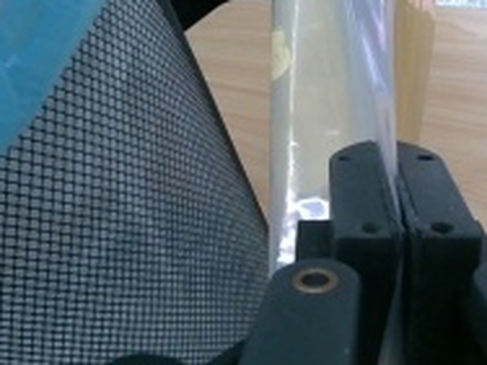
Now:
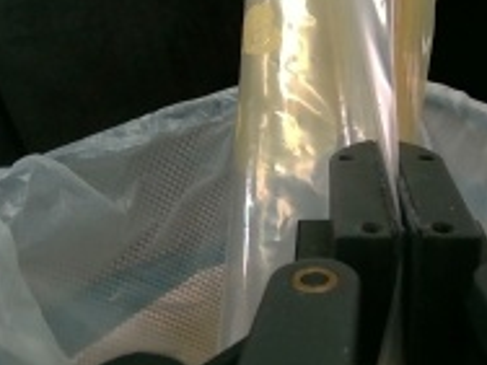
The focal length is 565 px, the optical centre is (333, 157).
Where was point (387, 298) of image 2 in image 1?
on the gripper
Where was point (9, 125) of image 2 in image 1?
out of view
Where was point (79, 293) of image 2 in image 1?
out of view
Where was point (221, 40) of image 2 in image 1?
out of view
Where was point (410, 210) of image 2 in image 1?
on the gripper
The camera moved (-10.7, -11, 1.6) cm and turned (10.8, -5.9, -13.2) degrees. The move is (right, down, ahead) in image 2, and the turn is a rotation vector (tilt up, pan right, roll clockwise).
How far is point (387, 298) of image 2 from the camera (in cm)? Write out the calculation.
Match in image 1: it moves with the camera, so can't triangulate
Depth: about 8.2 cm
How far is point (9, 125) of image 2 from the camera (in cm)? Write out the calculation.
Match in image 1: out of view, so can't triangulate
Depth: about 112.8 cm
